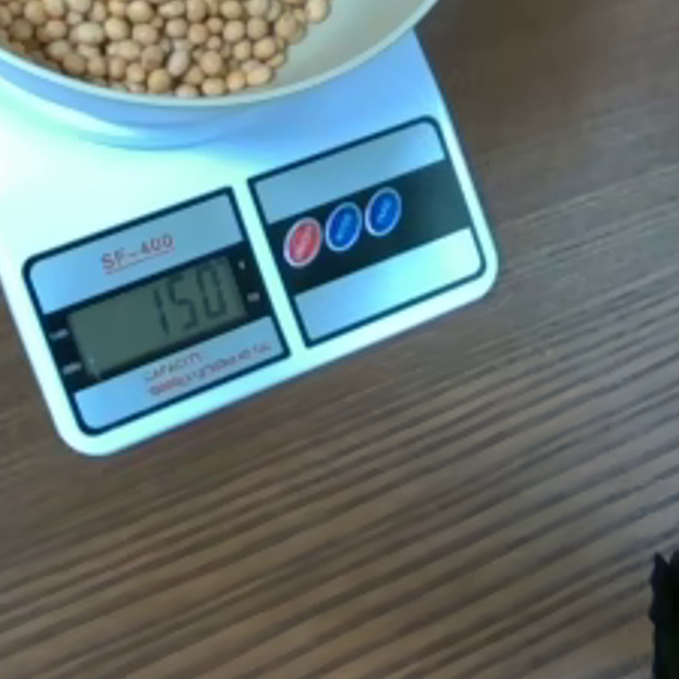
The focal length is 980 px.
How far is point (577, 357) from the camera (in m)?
0.339
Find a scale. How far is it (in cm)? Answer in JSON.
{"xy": [218, 261], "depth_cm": 30.0}
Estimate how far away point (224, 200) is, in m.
0.300
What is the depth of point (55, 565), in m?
0.293
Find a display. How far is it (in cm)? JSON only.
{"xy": [134, 327], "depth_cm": 29.3}
